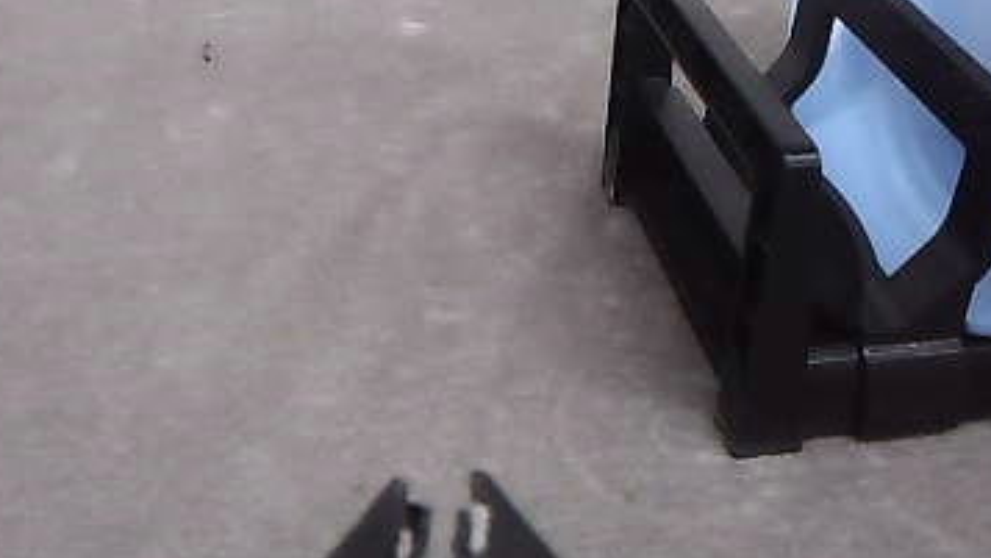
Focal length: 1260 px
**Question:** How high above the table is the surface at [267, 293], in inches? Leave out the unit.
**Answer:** 0.0

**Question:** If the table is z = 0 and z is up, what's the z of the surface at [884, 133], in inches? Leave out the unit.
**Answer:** 1.1

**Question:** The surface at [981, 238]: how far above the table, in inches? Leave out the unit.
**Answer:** 1.9

